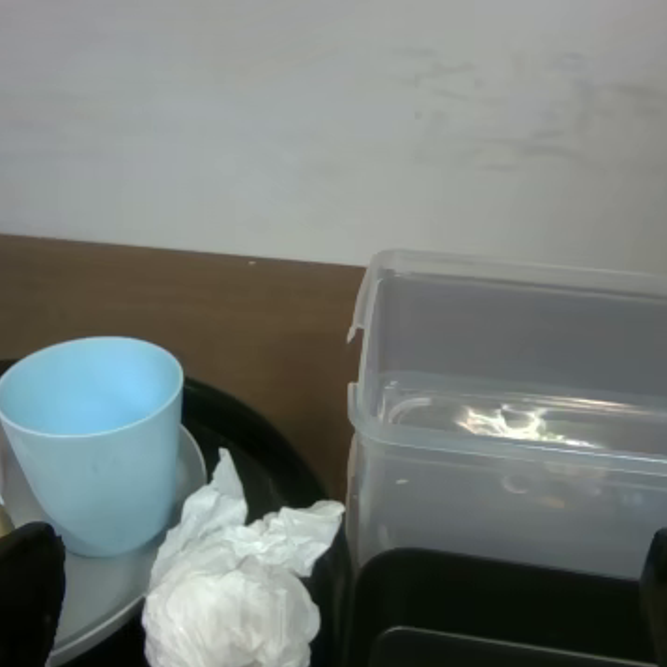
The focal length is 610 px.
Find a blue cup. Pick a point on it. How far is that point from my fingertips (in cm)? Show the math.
Where the fingertips would meet: pixel (348, 558), depth ≈ 9.5 cm
Blue cup: pixel (86, 398), depth ≈ 29.1 cm
Forward = object depth − fingertip depth = 29.1 − 9.5 = 19.6 cm
Right of the fingertips ≈ -12.6 cm
Down from the fingertips ≈ -0.4 cm
Distance = √(forward² + right² + down²) = √(19.6² + (-12.6)² + (-0.4)²) = 23.3 cm
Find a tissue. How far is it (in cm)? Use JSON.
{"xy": [228, 608], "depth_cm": 22.4}
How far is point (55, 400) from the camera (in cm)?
28.0
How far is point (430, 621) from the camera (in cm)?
26.3
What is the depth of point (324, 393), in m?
0.427
